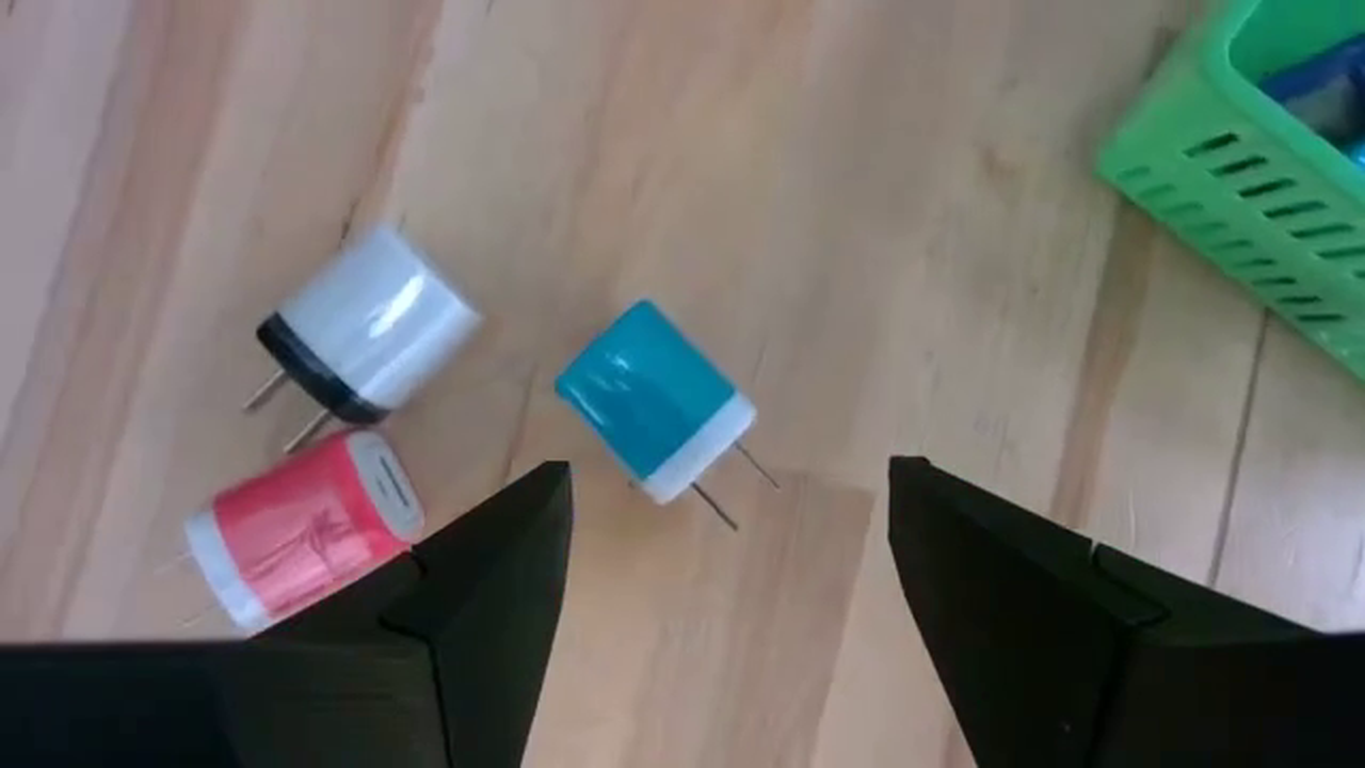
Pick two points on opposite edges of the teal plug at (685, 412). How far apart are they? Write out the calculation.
Real size ≈ 2.8 cm
Edges: (627, 470), (724, 375)
Apparent size = √((724 - 627)² + (470 - 375)²) = 136 px
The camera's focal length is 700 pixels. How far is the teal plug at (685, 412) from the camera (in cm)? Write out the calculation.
Distance from the camera = focal length · real size / apparent size = 700 · 2.8 / 136 = 14.4 cm
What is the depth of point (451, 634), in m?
0.062
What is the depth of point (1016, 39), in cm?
17.9
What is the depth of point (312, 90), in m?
0.173
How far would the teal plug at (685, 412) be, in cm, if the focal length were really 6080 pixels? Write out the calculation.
Distance from the camera = focal length · real size / apparent size = 6080 · 2.8 / 136 = 125.2 cm
